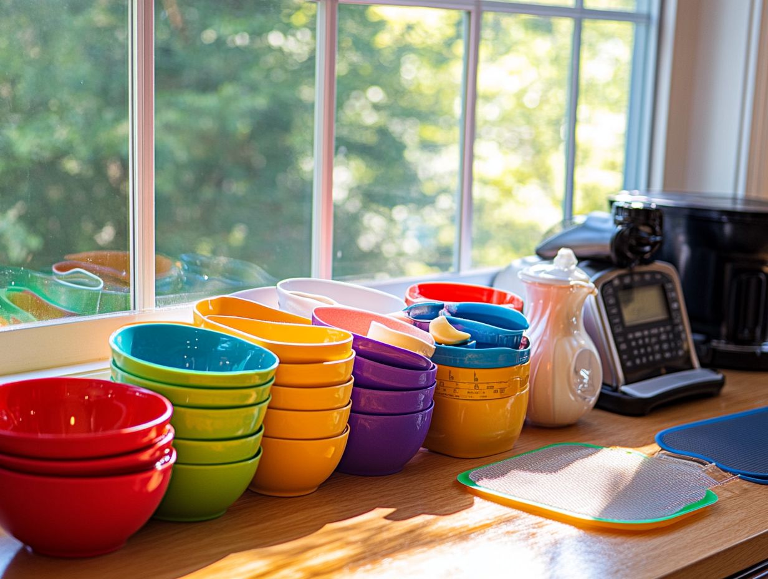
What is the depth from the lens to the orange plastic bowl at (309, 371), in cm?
100.0
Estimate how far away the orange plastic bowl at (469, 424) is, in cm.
117.8
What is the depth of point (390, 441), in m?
1.090
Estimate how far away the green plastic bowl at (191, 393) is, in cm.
91.7
